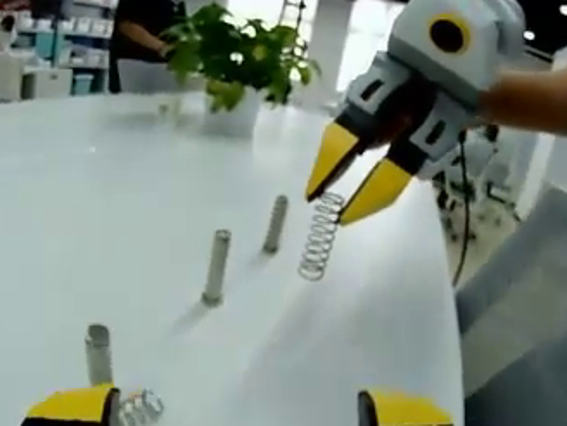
distance from camera to point (318, 350)? A rough figure will do.
25 centimetres
Can you tell if point (108, 109) is closer to the camera than point (229, 44)? Return a boolean.
False
Could you tell me how far apart point (229, 44) and point (548, 113) really are? A rough figure will do.
71 centimetres
Camera distance of point (101, 277)? A rough figure will do.
26 centimetres
I need to know: is point (348, 219) nearer the camera than point (548, 113) is? Return a boolean.
True
what is distance between point (318, 350) and point (73, 42)
A rough figure will do.
525 centimetres
Depth of point (73, 42) from the viewer? A rough figure will do.
396 centimetres
How distant is point (101, 277) from point (108, 109)? A rough figure will do.
85 centimetres
